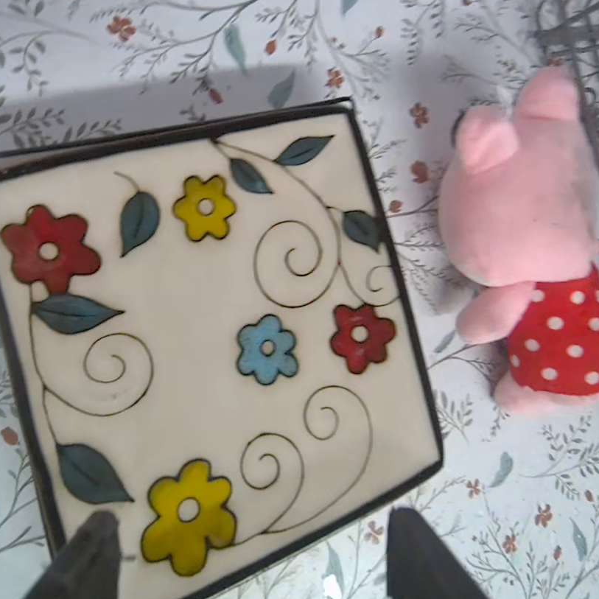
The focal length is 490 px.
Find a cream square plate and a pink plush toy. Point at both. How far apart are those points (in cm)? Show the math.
Cream square plate: at (210, 340), depth ~ 26.4 cm
Pink plush toy: at (519, 180), depth ~ 28.9 cm
Difference in the image plane ~ 19.8 cm
Depth difference = 28.9 - 26.4 = 2.5 cm
Straight-line distance = sqrt(difference in the image plane**2 + depth difference**2) = sqrt(19.8**2 + 2.5**2) = 20.0 cm
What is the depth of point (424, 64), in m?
0.368
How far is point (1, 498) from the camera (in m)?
0.257
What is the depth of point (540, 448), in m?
0.373
